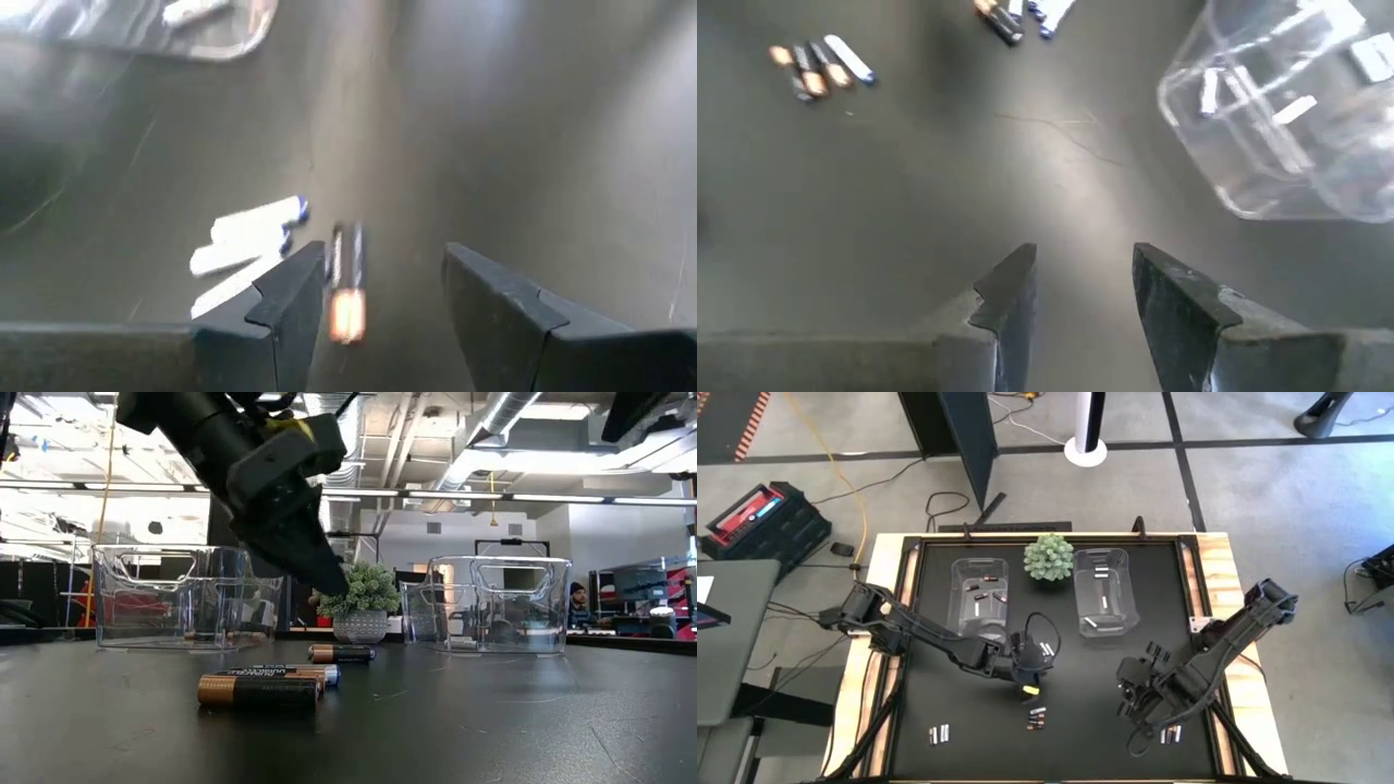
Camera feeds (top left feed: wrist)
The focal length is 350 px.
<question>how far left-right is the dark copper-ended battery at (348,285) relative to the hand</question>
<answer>Around 1.2 cm to the left.</answer>
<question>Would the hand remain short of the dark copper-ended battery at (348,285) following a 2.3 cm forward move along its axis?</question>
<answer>Yes</answer>
